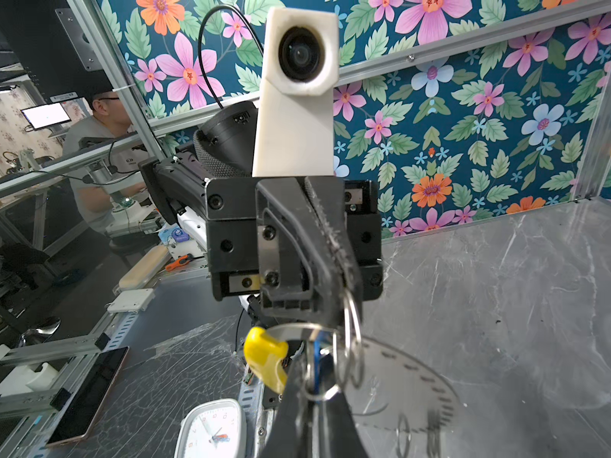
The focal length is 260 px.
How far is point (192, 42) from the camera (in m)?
0.520
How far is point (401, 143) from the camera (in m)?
0.632
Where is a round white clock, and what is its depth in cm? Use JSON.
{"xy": [213, 426], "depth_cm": 37.7}
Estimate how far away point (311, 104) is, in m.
0.136
